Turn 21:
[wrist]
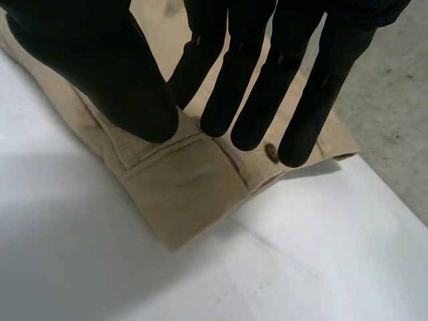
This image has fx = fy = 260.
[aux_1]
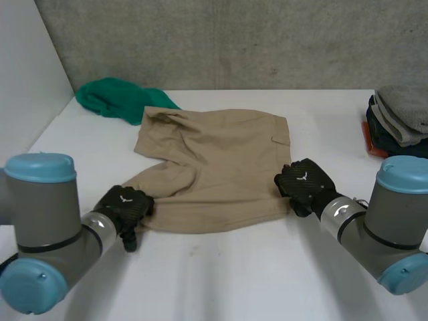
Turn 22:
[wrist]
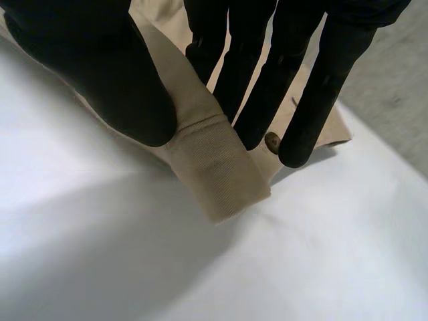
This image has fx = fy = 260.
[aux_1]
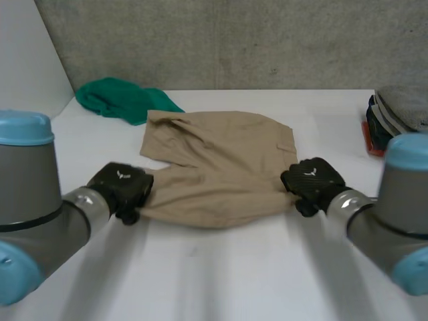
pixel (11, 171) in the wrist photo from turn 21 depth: 10.3 centimetres
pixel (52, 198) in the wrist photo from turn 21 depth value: 10.6 centimetres
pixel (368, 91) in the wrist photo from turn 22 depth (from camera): 58.0 centimetres
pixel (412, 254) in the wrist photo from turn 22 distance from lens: 28.7 centimetres
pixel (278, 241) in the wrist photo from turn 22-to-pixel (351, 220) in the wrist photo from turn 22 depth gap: 7.2 centimetres
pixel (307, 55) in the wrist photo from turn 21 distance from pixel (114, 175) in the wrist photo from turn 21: 63.4 centimetres
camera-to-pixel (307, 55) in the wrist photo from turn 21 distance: 63.3 centimetres
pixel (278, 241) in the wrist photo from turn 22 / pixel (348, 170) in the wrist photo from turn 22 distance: 21.4 centimetres
